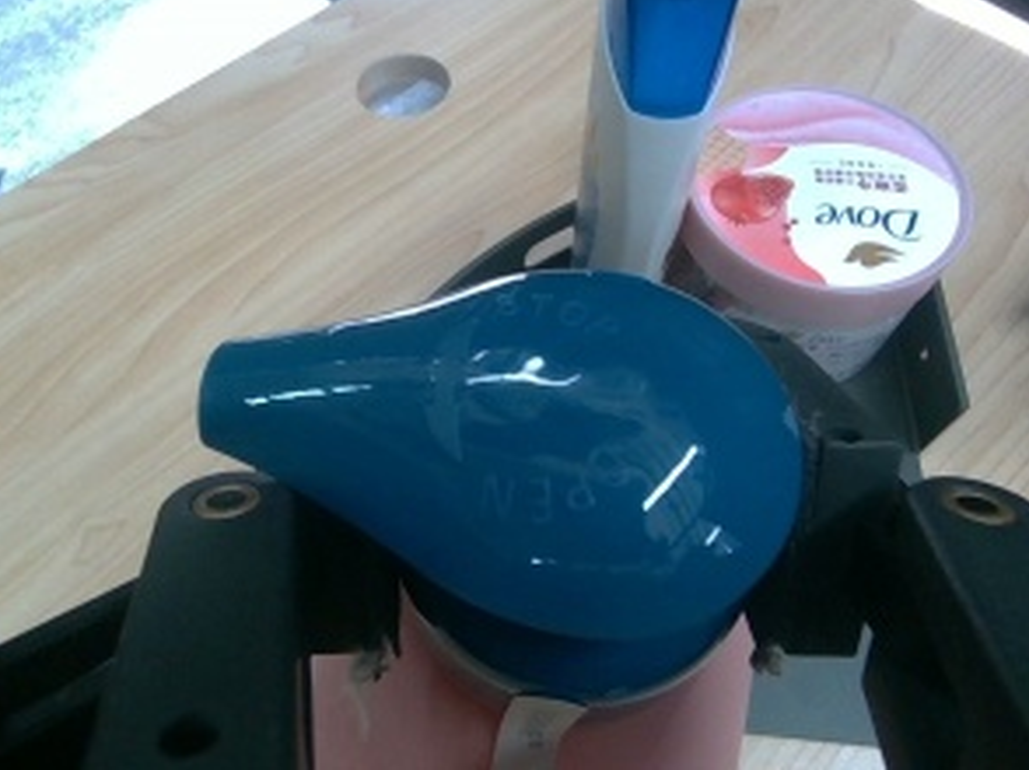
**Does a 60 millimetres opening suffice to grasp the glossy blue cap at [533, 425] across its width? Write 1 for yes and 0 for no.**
1

